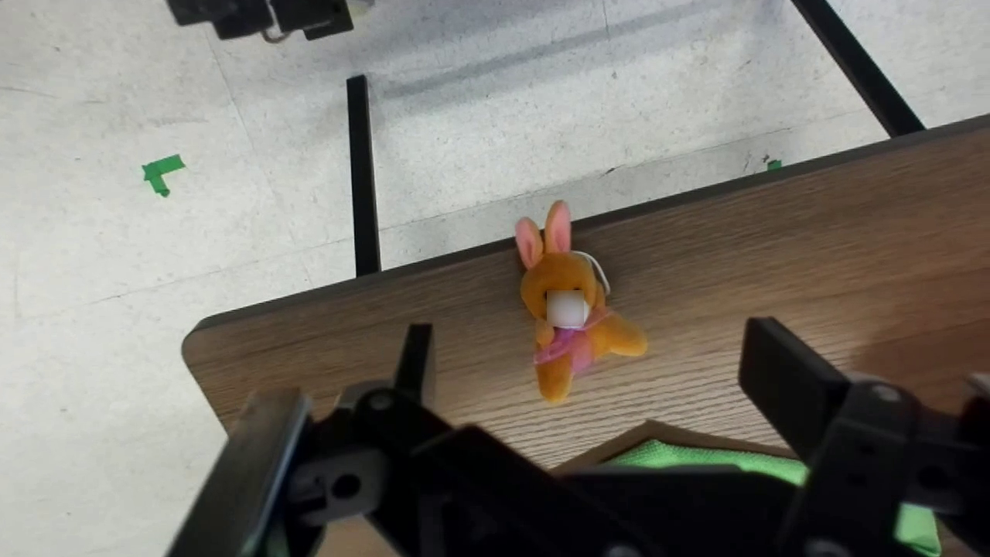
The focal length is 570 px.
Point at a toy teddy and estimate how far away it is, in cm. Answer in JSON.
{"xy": [582, 331], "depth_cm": 29.4}
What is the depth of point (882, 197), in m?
0.286
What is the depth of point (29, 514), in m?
1.397
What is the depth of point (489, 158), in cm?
103.3
